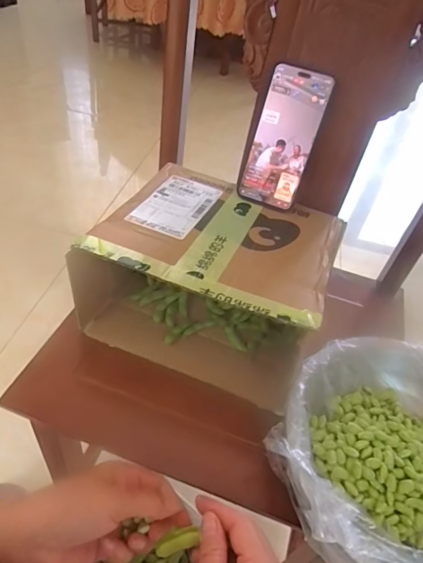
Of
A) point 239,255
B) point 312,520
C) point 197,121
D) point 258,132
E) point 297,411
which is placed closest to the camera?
point 312,520

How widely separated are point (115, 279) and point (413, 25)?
0.42 m

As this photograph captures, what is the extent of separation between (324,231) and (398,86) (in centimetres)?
17.2

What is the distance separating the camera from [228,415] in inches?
18.44

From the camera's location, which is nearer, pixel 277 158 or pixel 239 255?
pixel 239 255

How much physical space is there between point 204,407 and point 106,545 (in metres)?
0.18

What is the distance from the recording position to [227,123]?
1.72 meters

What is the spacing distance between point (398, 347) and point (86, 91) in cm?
190.0

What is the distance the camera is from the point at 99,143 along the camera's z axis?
6.017 feet

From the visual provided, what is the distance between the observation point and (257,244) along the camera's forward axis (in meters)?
0.46

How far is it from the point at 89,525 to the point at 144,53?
2.78 m

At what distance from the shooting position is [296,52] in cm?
45.9

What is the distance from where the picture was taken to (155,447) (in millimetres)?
457

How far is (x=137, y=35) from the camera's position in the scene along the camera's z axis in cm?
248.5

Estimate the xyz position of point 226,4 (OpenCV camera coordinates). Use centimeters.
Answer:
(6.1, -114.5, 169.0)

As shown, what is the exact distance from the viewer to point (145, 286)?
52.7 centimetres

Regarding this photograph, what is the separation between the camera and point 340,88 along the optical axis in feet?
1.53

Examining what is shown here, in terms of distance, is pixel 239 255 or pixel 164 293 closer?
pixel 239 255

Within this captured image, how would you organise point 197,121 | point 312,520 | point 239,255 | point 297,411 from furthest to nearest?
point 197,121 > point 239,255 > point 297,411 > point 312,520

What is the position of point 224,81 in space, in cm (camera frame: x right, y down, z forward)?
(6.3, -99.8, 203.7)

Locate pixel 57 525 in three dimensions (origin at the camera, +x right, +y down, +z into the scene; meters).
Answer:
(-0.109, 0.174, 0.291)

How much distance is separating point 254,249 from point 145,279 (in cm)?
15.8
